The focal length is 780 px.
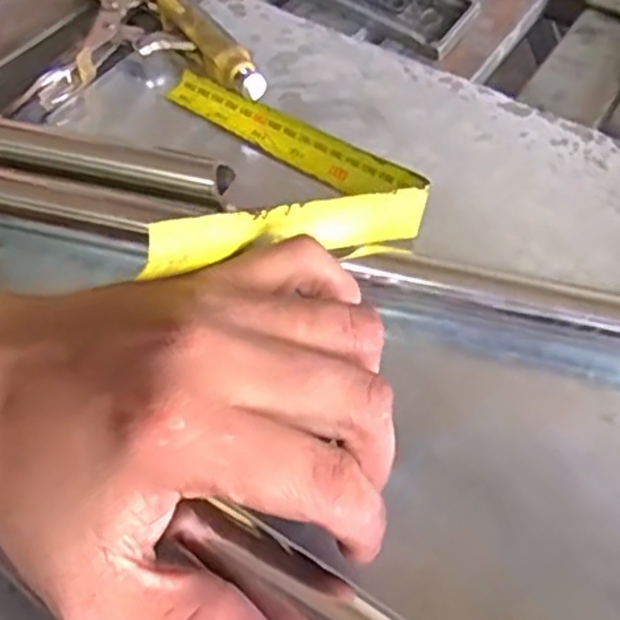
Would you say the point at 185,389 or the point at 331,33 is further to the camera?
the point at 331,33

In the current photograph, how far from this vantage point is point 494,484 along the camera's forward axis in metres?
0.30

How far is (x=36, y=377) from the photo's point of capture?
229 millimetres

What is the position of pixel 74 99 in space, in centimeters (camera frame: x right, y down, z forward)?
(-12.9, -11.5, 42.6)

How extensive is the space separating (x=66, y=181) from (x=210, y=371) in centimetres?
19.6

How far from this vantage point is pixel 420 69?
458mm

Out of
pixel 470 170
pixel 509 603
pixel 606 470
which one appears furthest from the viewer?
pixel 470 170

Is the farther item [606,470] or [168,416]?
[606,470]

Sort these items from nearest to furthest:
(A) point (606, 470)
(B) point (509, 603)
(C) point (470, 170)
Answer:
(B) point (509, 603), (A) point (606, 470), (C) point (470, 170)

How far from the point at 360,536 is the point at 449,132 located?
25.6cm

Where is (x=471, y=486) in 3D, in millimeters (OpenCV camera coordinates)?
(61, 67, 298)

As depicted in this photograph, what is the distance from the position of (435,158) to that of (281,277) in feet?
0.59

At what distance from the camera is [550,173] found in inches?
15.92

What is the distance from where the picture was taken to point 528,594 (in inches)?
10.87

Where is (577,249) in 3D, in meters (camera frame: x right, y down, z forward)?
(0.128, -0.029, 0.379)

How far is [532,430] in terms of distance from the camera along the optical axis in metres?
0.32

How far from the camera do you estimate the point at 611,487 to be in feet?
0.99

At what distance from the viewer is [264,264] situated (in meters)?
0.26

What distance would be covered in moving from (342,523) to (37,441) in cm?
9.0

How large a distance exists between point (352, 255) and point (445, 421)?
0.08 m

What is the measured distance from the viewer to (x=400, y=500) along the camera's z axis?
11.40 inches

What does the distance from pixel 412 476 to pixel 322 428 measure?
8.0cm
